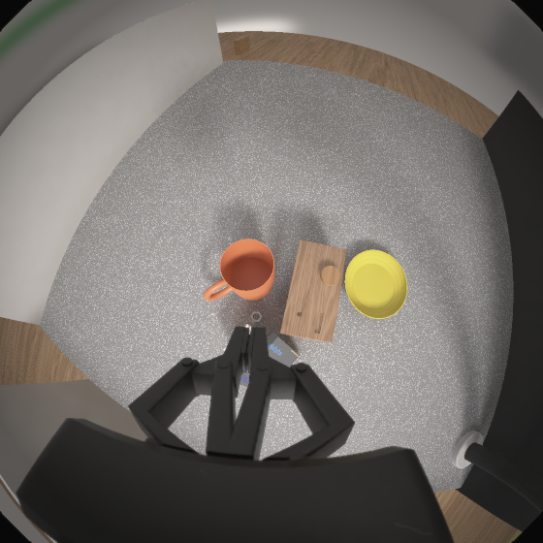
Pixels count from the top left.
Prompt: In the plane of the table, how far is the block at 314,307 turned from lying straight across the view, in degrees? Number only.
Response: 77

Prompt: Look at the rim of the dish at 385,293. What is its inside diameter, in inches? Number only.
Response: 5

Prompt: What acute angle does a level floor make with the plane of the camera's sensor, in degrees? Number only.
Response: 17

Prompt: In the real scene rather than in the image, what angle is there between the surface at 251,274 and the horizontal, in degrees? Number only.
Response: 0

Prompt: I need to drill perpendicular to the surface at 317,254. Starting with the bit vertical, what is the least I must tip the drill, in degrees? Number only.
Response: 0

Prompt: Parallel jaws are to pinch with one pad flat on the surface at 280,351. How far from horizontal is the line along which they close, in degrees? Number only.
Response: 35

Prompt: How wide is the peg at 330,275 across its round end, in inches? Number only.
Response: 1

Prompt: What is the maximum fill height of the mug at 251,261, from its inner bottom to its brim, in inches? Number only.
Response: 3

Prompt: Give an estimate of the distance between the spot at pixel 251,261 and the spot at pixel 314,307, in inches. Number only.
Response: 6

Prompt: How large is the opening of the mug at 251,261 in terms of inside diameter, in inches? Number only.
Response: 3

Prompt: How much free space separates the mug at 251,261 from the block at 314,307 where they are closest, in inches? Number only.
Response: 1

